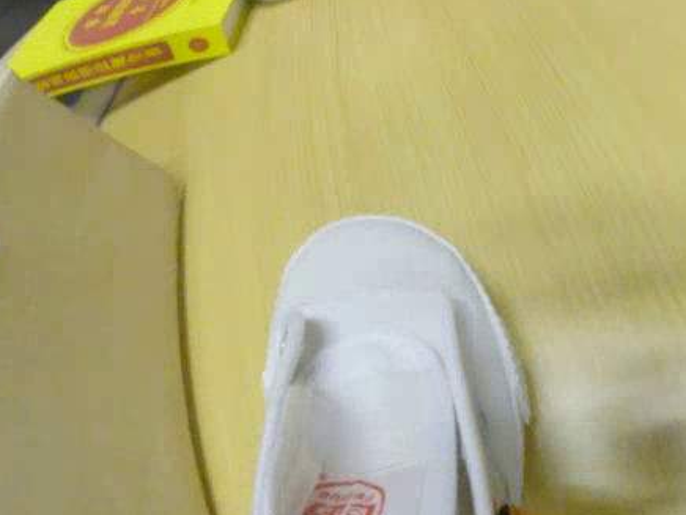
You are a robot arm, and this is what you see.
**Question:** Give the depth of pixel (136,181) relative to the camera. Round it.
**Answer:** Approximately 27 cm.

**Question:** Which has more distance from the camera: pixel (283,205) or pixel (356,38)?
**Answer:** Pixel (356,38).

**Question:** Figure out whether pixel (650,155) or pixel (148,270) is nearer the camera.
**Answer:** Pixel (650,155).

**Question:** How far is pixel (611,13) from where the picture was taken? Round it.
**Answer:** Approximately 24 cm.

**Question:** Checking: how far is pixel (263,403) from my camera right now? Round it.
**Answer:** Approximately 22 cm.

